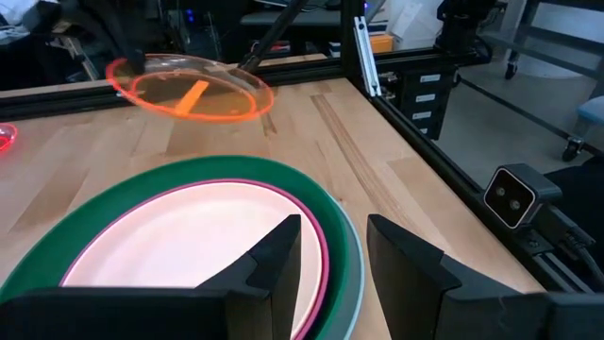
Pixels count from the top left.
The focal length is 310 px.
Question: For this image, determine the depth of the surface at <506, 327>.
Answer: The camera is 4.2 centimetres from the surface at <506, 327>.

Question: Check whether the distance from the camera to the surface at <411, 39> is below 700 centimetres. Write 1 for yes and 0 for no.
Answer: 1

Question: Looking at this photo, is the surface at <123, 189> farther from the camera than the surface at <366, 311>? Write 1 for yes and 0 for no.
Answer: 1

